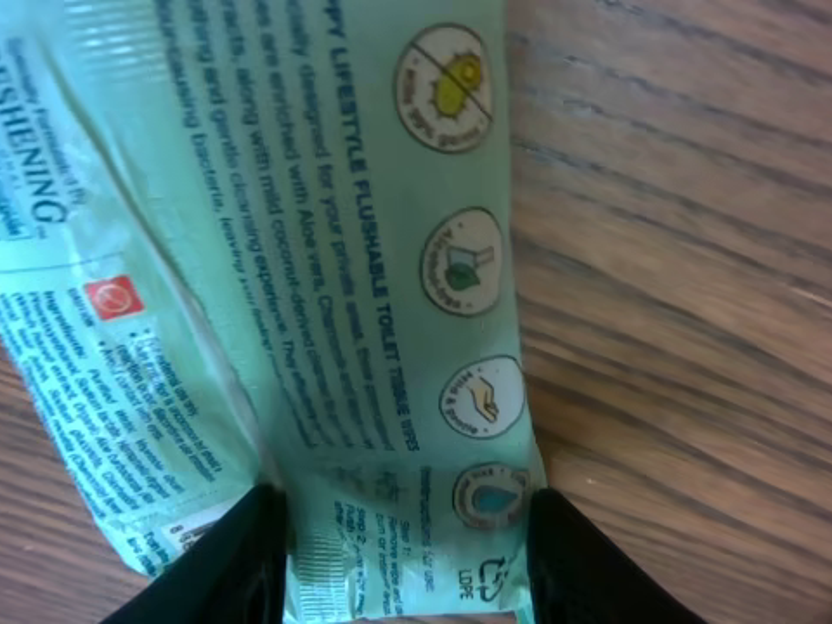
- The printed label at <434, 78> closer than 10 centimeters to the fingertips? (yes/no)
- Yes.
